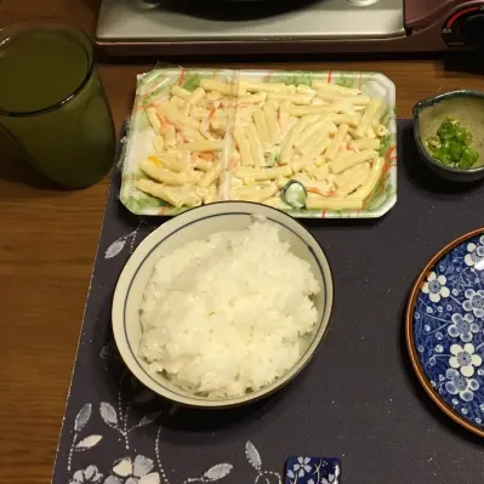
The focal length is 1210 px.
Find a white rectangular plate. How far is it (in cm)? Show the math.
Location: (195, 75)
Edge pixels: (130, 129), (394, 131)
Apparent size = √((394 - 130)² + (131 - 129)²) = 264 px
Physical size ≈ 19.5 cm
Distance = focal length · physical size / apparent size = 1210 · 19.5 / 264 = 89.4 cm
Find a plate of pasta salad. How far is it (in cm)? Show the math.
Location: (261, 141)
Edge pixels: (127, 141), (394, 143)
Apparent size = √((394 - 127)² + (143 - 141)²) = 267 px
Physical size ≈ 19.3 cm
Distance = focal length · physical size / apparent size = 1210 · 19.3 / 267 = 87.5 cm
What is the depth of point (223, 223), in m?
0.82
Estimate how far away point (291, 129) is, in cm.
88.4
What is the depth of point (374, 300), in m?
0.83
